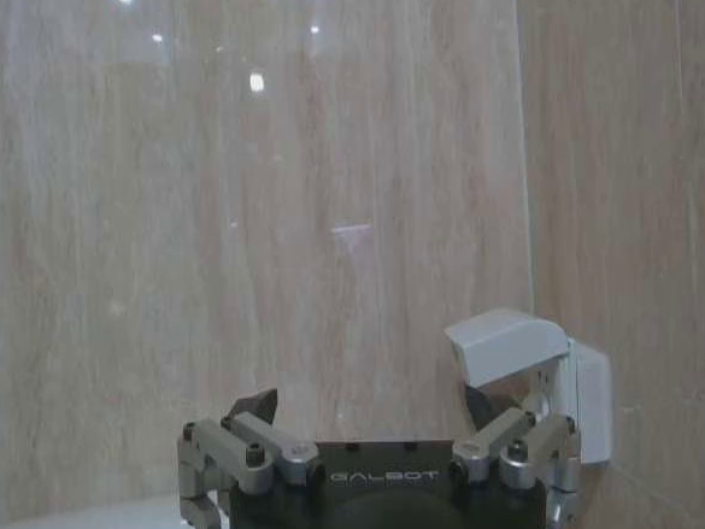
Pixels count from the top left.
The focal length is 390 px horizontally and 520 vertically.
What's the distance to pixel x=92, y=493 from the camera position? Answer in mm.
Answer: The depth is 479 mm.
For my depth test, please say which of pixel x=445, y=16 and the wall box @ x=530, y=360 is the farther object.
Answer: The farther one is pixel x=445, y=16.
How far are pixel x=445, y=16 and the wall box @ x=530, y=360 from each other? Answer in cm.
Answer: ~35.5 cm
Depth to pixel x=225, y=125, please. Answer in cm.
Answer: Roughly 49.2 cm.
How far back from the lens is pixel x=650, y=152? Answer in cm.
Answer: 34.1 cm from the camera.
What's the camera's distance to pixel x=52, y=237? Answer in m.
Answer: Somewhere near 0.480 m.
